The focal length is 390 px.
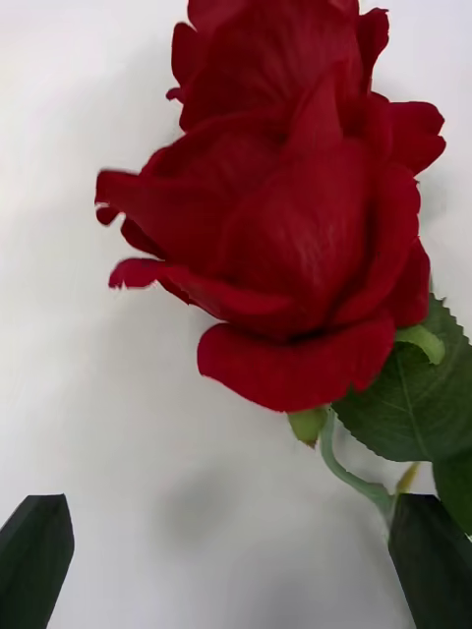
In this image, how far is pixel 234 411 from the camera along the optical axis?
0.532 feet

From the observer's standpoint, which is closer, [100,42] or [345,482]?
[345,482]

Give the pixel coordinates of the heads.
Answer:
(295, 205)

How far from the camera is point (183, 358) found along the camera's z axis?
0.165 meters

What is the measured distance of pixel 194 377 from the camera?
16.4 cm

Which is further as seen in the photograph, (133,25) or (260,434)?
(133,25)

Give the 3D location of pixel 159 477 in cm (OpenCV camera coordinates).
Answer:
(-3.0, 6.7, 15.8)

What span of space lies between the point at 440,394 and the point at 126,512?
0.127 metres

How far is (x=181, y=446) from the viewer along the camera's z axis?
0.160 meters

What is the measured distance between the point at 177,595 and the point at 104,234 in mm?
154

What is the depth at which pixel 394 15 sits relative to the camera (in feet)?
0.622

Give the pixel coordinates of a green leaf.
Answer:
[418,402]

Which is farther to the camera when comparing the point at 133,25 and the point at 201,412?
the point at 133,25

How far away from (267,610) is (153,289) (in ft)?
0.456

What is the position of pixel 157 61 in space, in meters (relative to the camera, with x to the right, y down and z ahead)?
(-0.037, -0.124, 0.186)

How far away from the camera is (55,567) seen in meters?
0.095

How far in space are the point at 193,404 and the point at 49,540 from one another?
7.7cm

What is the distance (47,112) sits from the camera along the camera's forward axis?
182 millimetres

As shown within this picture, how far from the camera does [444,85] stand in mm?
184
